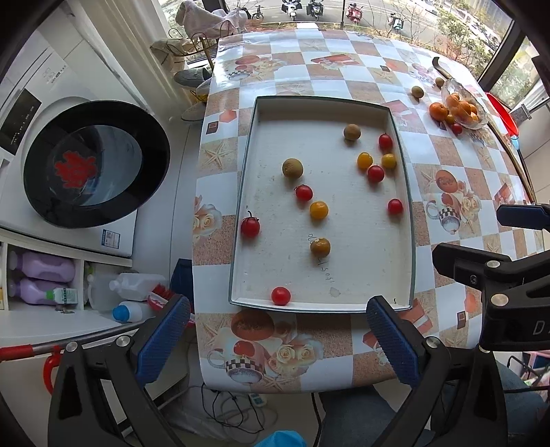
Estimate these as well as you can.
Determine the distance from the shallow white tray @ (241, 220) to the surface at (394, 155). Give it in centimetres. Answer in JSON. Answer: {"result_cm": 22.8}
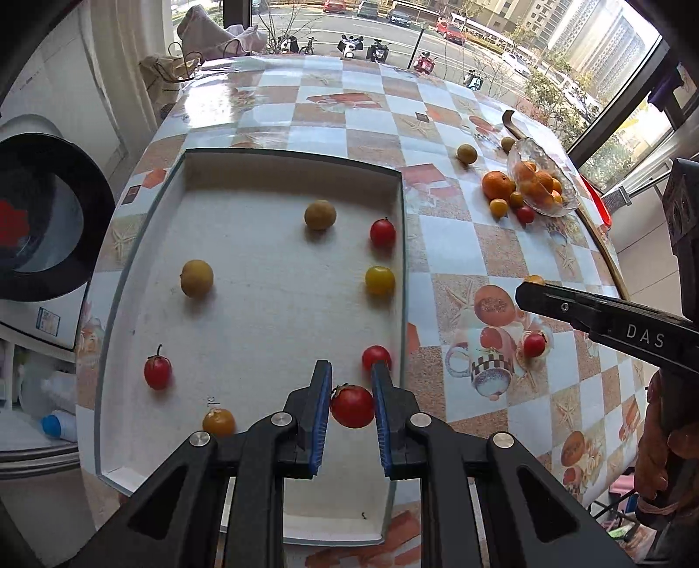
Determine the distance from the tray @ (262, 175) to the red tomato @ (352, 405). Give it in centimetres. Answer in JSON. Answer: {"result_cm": 21.6}
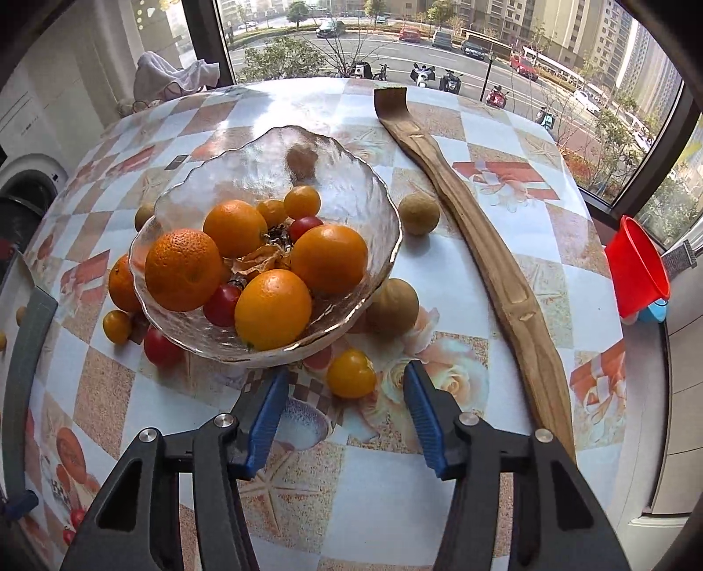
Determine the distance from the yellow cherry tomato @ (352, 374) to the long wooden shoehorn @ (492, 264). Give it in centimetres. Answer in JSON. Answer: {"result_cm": 10.1}
